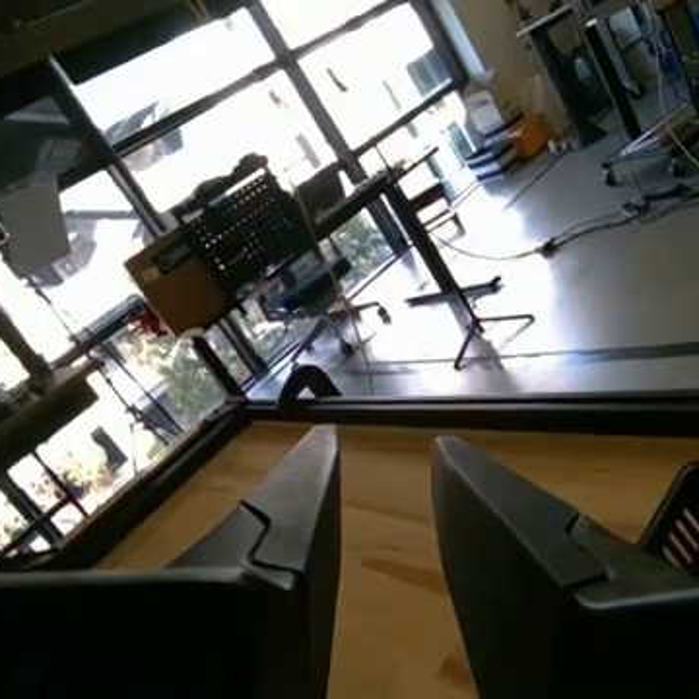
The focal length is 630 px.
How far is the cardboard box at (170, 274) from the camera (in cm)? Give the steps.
True size: about 38.6 cm
Opposite edges: (150, 244), (206, 326)
Size in pixels = sqrt((206 - 150)^2 + (326 - 244)^2) = 99 px
Depth = focal length * true size / size in pixels = 630 * 38.6 / 99 = 245.6 cm
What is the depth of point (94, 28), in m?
3.71
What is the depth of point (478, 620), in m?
0.08
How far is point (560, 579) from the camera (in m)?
0.06
